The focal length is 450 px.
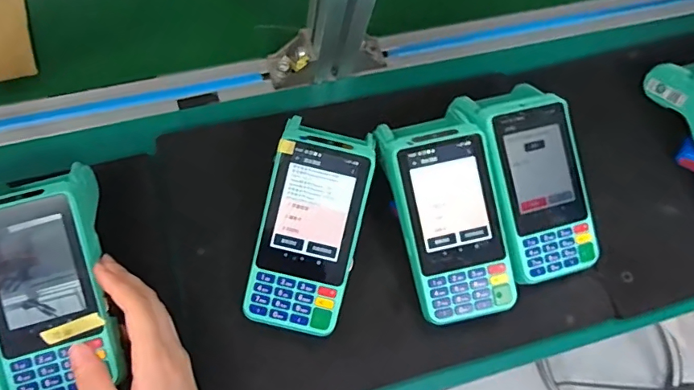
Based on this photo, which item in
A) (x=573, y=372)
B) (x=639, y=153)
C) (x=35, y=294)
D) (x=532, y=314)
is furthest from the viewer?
(x=573, y=372)

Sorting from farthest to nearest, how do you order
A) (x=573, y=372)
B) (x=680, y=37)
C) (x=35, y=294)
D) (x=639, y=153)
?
(x=573, y=372), (x=680, y=37), (x=639, y=153), (x=35, y=294)

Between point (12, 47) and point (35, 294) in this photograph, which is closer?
point (35, 294)

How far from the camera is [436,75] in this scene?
1.577 feet

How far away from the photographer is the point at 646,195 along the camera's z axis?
47.0 centimetres

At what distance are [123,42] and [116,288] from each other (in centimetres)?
36.2

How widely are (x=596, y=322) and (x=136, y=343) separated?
372mm

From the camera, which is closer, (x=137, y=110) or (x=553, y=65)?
(x=137, y=110)

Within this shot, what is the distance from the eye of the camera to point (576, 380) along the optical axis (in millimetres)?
1144

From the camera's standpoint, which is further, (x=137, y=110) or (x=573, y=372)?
(x=573, y=372)

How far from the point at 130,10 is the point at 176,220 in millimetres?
334

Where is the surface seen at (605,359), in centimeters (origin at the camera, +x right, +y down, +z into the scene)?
(63.6, 41.2, 117.4)

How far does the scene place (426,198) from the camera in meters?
0.367

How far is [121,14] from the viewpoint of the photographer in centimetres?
53.7

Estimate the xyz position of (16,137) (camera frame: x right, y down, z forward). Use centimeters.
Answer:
(-30.5, -5.3, 39.1)

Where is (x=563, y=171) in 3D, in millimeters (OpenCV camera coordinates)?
(181, -19, 401)

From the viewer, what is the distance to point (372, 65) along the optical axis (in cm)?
46.3

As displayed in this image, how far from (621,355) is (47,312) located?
1288 millimetres

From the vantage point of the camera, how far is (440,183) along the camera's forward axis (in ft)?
1.222

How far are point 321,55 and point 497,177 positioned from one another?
18.5 cm

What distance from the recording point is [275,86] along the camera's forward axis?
44.3 cm

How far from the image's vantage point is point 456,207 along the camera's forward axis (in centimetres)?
36.9

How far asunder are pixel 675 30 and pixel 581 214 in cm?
29.2
